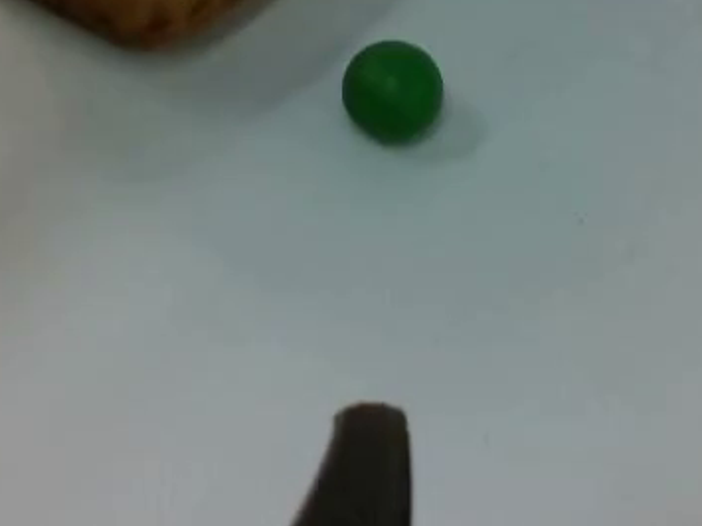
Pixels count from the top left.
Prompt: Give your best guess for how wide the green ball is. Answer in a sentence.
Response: To fit around the green ball, the fingers should spread 4.3 cm.

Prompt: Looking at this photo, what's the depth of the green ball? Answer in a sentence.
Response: The z-distance from the camera to the green ball is 51.7 cm.

